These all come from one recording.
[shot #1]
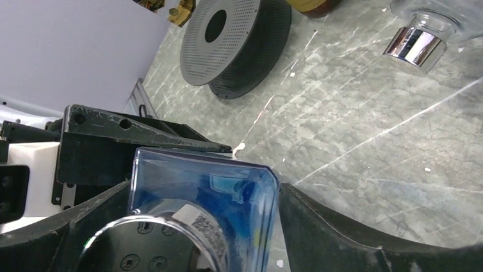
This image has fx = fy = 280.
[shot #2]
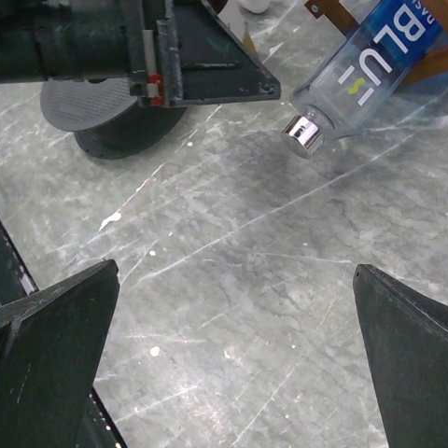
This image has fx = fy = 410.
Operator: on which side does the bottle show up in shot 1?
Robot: right
